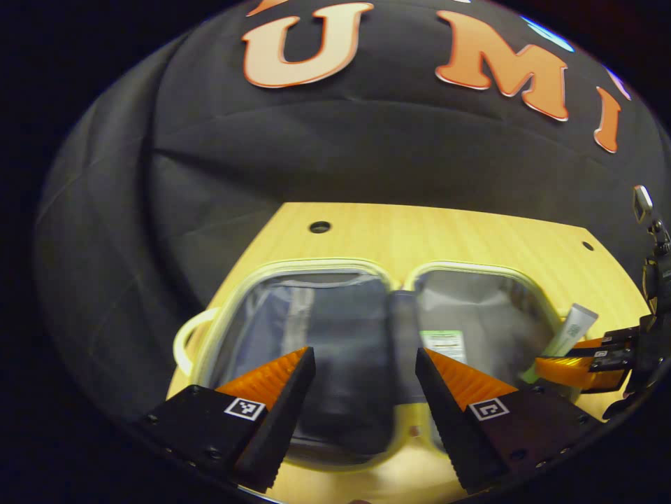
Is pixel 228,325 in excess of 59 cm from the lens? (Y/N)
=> N
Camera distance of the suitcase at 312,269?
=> 32.8 cm
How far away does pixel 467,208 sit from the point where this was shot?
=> 53.7 cm
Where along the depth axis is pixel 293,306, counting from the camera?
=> 30.4 cm
